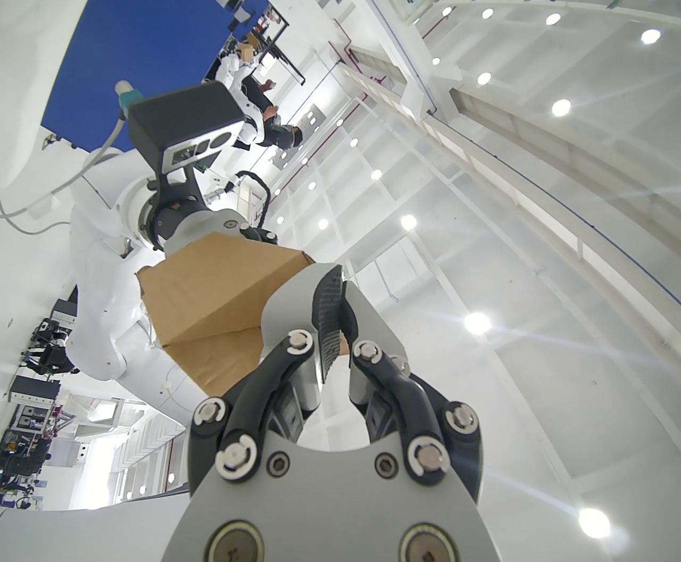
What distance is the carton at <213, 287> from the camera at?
0.14 m

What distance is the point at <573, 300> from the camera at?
3.30 m

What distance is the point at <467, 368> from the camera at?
3.85 m

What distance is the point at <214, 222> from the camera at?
0.22 m

